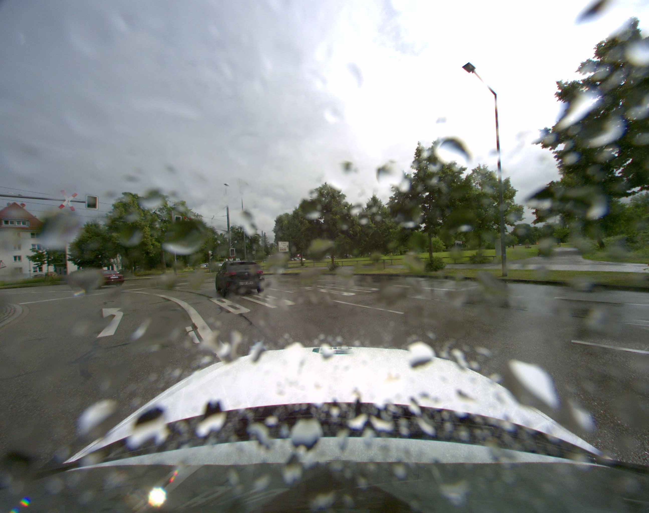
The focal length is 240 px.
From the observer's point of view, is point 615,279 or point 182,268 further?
point 182,268

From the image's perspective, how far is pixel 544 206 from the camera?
462 inches

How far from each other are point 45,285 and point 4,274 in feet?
145

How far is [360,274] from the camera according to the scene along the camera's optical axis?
64.1 feet

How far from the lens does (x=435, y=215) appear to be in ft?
50.7

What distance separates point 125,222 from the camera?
31929 millimetres

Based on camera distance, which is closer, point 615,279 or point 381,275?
point 615,279

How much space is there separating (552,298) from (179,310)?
11451mm

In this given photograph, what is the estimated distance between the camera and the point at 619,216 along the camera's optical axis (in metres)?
28.9

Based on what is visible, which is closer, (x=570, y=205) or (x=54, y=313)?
(x=54, y=313)

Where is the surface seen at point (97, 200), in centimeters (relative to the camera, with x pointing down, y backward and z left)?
(-379, -1718, 1641)

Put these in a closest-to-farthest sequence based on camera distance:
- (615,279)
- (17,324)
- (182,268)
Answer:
(17,324)
(615,279)
(182,268)

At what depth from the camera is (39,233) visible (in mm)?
58768

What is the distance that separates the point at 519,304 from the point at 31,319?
1461 cm

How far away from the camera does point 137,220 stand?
32.8 m

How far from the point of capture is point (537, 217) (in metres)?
11.8

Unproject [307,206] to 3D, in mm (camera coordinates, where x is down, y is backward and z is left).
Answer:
(-4518, -22886, 2048)

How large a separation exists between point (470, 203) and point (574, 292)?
28.1 feet

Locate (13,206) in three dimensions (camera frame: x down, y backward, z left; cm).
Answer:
(-1157, -5875, 7643)

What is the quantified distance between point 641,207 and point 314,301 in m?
44.6

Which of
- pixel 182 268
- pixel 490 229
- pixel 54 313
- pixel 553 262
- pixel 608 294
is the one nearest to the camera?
pixel 608 294

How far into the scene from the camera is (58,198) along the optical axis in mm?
15579

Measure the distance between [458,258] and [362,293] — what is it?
2073 centimetres
